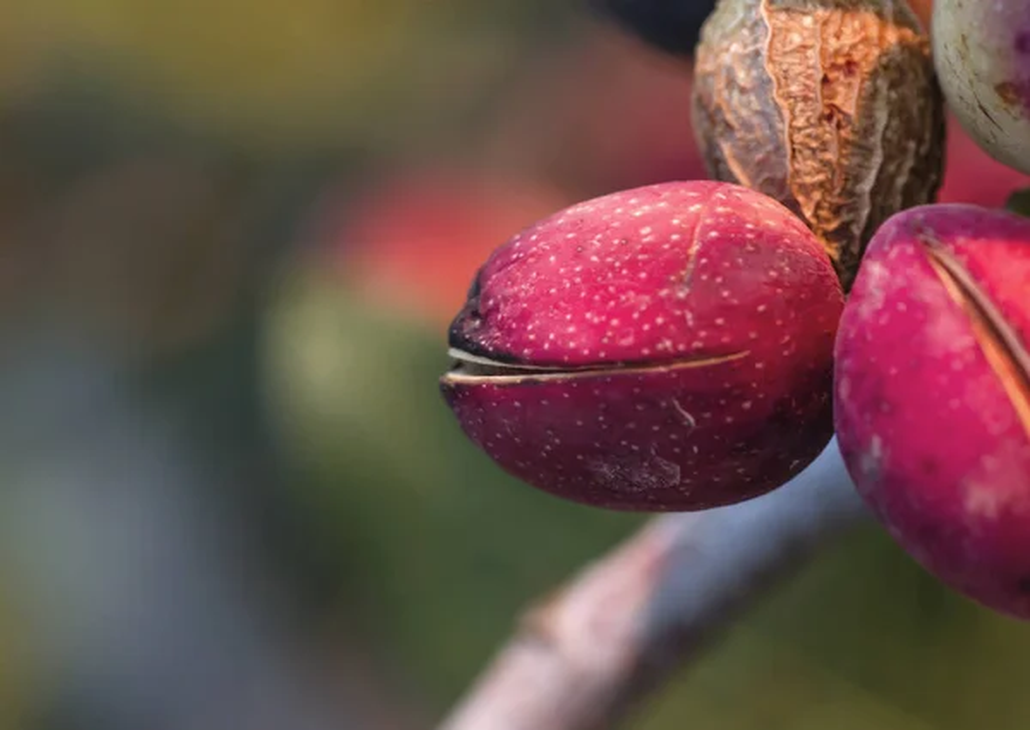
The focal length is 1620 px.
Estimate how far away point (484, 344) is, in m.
0.08
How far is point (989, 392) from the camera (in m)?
0.07
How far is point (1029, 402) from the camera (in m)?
0.07
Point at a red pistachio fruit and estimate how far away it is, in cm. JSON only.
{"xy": [651, 349], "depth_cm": 7.5}
